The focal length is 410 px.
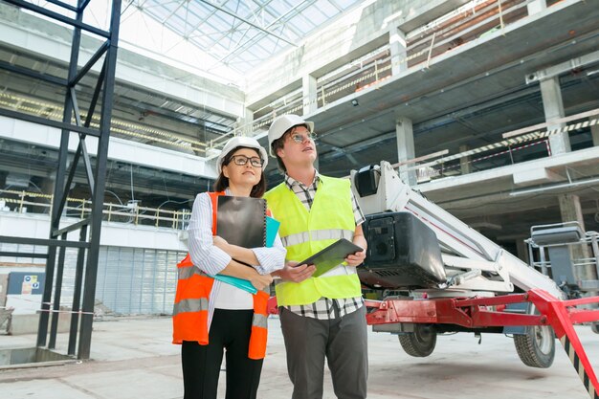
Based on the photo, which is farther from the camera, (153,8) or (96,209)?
(153,8)

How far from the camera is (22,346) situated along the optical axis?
7.50 metres

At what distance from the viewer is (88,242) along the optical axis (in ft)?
21.3

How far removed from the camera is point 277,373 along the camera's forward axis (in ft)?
16.9

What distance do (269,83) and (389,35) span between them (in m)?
8.02

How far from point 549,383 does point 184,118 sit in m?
22.8

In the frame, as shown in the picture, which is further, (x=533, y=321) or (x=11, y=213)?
(x=11, y=213)

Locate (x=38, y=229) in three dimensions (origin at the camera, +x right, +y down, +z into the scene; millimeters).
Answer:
(-9995, 1137, 15703)

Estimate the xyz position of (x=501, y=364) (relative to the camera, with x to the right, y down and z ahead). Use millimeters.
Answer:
(2804, 2280, 5676)

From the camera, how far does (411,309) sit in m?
4.67

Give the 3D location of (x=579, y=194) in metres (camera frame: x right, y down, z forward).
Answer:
(9.36, -0.16, 13.70)

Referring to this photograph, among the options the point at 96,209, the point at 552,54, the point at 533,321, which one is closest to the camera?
the point at 533,321

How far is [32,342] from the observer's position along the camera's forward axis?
29.8ft

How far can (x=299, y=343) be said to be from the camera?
1797mm

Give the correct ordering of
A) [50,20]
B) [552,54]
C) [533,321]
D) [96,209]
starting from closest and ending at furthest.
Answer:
[533,321]
[96,209]
[552,54]
[50,20]

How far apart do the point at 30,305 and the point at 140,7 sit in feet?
49.1

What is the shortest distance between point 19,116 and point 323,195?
235 inches

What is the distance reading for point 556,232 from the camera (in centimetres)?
657

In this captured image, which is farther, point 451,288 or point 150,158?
point 150,158

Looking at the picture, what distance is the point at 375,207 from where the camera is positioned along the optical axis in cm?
414

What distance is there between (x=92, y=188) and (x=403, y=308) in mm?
5197

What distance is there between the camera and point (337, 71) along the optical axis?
799 inches

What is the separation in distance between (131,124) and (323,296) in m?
22.6
